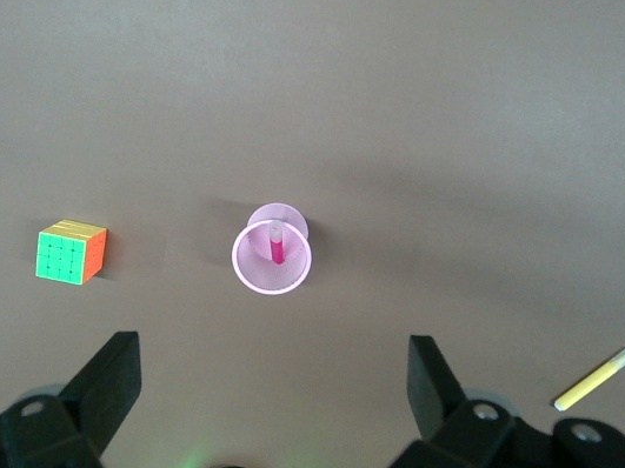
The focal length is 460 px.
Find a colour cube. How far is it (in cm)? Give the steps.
Location: (71, 247)
Edges: (64, 281), (75, 222)
Size in the image = sqrt((75 - 64)**2 + (281 - 222)**2) = 60 px
True size ~ 7.9 cm
Distance from the camera = focal length * true size / size in the image = 460 * 7.9 / 60 = 60.6 cm
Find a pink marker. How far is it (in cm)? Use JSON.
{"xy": [274, 227], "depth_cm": 55.7}
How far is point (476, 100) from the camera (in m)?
0.578
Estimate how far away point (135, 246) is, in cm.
62.4
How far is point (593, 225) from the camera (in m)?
0.609
